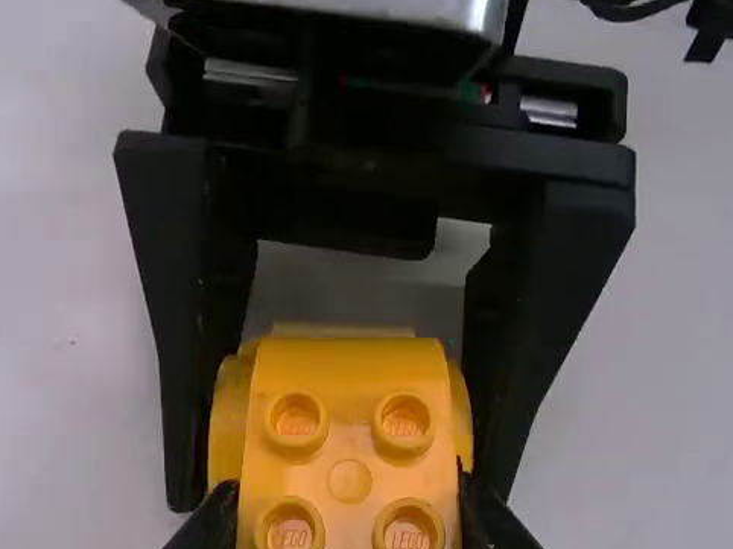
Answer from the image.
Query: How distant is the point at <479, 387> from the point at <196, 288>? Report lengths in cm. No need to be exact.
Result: approx. 6 cm
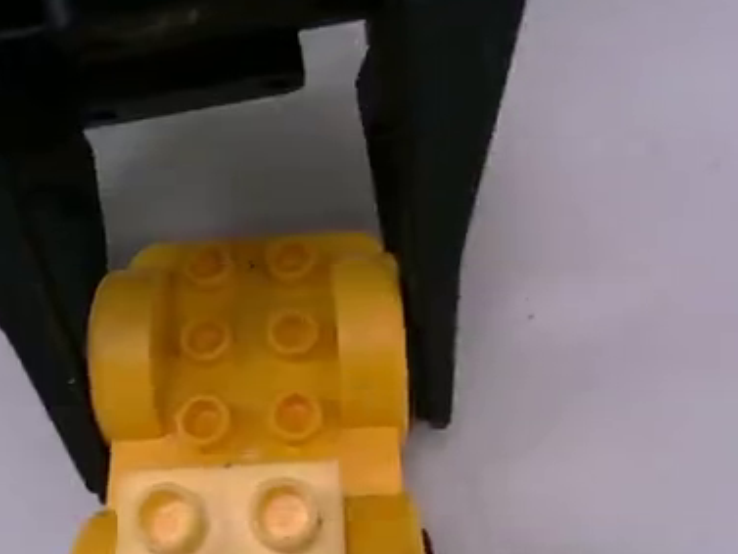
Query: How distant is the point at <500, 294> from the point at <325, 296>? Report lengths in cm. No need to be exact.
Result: approx. 5 cm
